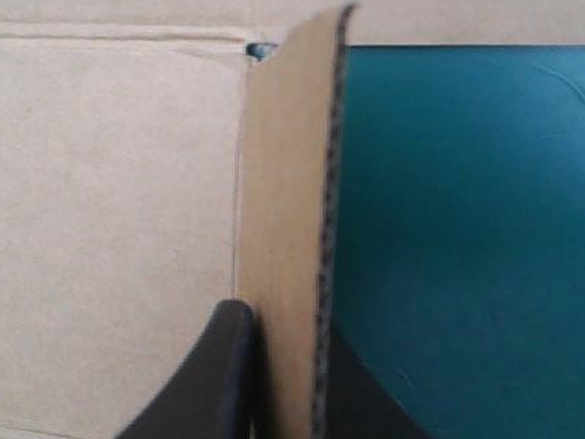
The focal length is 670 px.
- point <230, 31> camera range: 152 millimeters
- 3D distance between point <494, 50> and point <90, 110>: 98 millimeters
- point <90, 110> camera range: 167 millimeters
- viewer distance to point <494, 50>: 140 millimeters
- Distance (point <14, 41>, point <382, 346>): 120 millimeters
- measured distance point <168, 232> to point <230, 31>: 54 millimeters
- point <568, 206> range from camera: 146 millimeters
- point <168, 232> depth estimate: 172 millimeters
